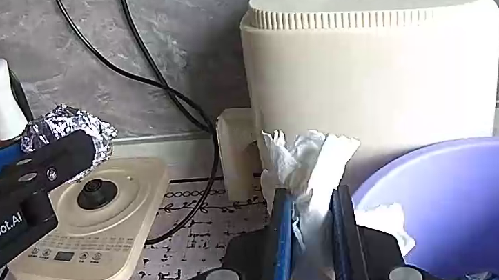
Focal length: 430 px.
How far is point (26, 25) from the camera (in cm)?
48.7
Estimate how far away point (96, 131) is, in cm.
18.8
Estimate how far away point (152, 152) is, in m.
0.555
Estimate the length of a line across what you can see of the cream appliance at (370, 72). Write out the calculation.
True size ≈ 18.7 cm
Edges: (248, 87), (498, 58)
Size in pixels = √((498 - 248)² + (87 - 58)²) = 252 px
